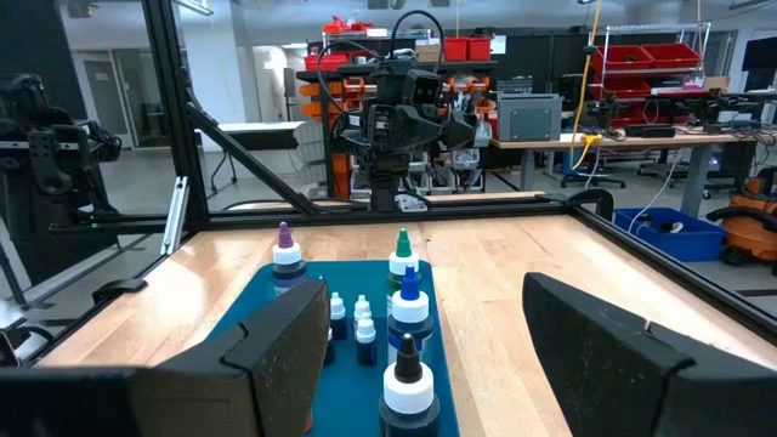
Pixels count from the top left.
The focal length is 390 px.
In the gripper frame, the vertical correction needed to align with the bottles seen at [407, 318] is 4 in down.
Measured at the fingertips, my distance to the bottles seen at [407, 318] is 7 in.
